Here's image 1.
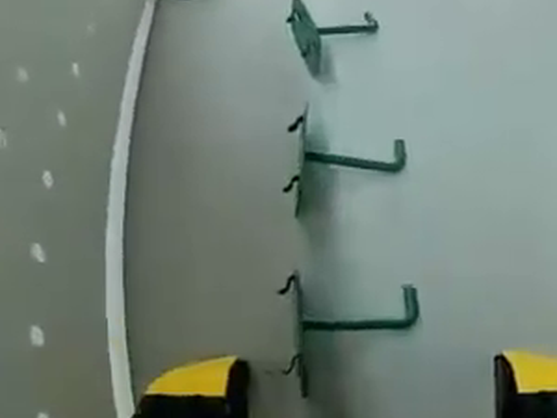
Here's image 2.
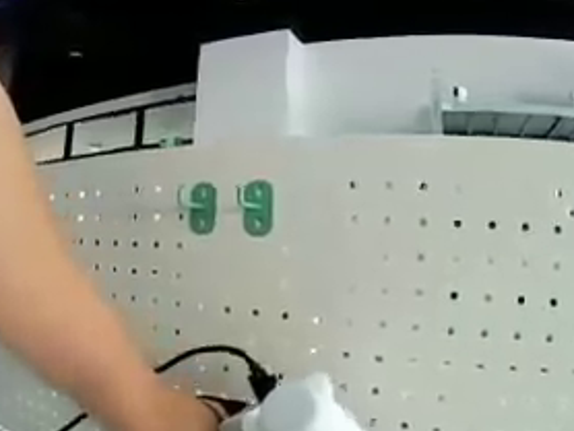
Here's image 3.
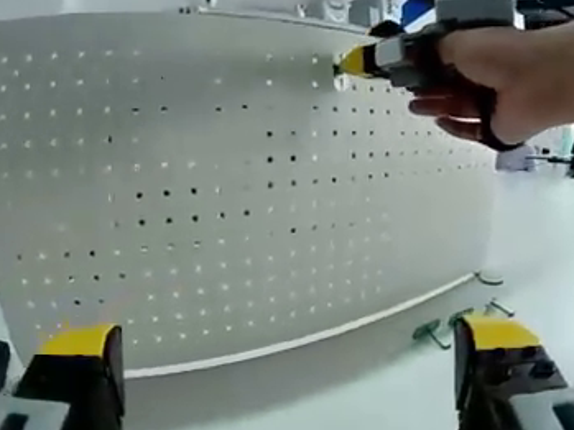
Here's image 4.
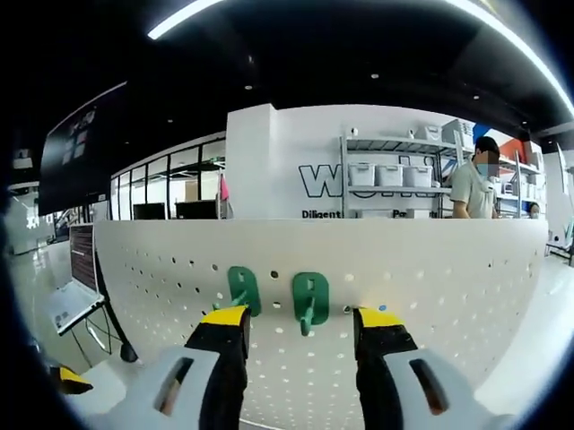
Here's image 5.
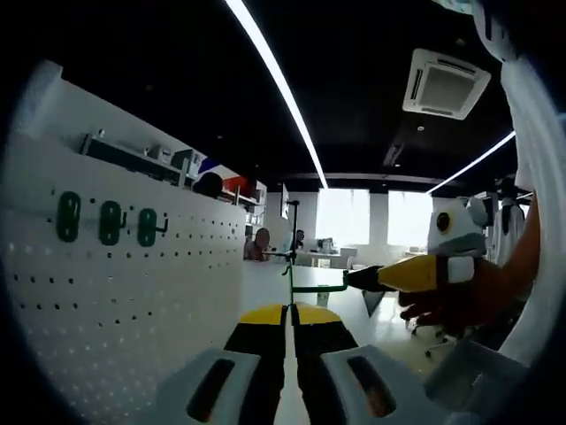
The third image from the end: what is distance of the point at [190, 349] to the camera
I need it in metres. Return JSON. {"answer_m": 0.355}
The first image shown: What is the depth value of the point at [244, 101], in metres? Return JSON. {"answer_m": 0.178}
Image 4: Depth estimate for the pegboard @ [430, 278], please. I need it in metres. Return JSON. {"answer_m": 0.106}
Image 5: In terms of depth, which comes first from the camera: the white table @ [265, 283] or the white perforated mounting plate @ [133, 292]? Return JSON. {"answer": "white perforated mounting plate"}
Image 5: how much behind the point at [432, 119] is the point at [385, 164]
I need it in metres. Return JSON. {"answer_m": 2.136}
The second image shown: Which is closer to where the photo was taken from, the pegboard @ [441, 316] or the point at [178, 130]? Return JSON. {"answer": "pegboard @ [441, 316]"}
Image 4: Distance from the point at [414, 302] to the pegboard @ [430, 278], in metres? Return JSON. {"answer_m": 0.022}
